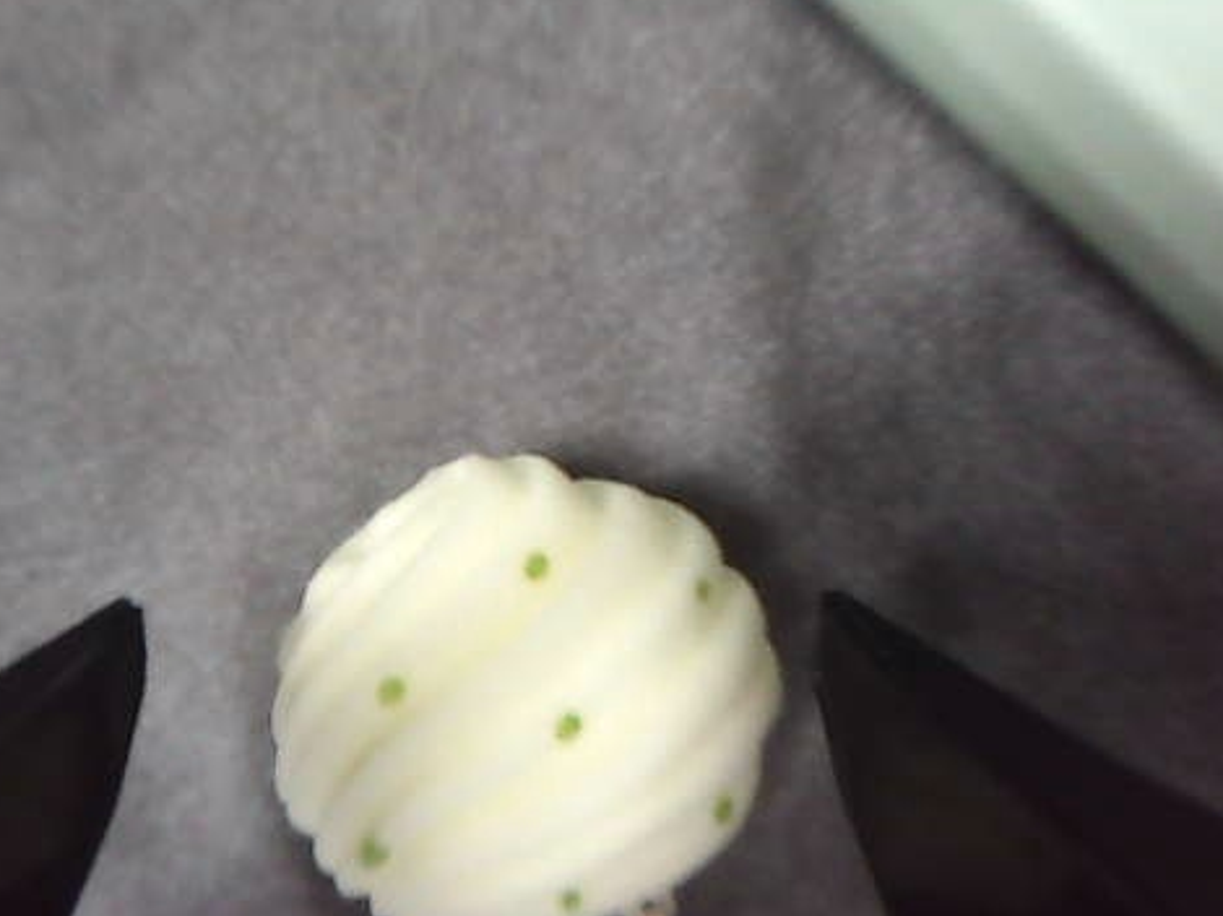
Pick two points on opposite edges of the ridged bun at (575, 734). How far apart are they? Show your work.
Physical size ~ 5.2 cm
Endpoints: (292, 620), (751, 806)
Size in pixels = sqrt((751 - 292)**2 + (806 - 620)**2) = 495 px
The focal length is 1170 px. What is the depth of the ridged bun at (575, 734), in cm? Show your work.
Distance from the camera = focal length * physical size / size in pixels = 1170 * 5.2 / 495 = 12.3 cm
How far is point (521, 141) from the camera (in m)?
0.17
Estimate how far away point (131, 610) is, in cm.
11.9
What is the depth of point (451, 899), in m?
0.12
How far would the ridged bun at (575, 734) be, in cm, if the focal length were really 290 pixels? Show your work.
Distance from the camera = focal length * physical size / size in pixels = 290 * 5.2 / 495 = 3.0 cm
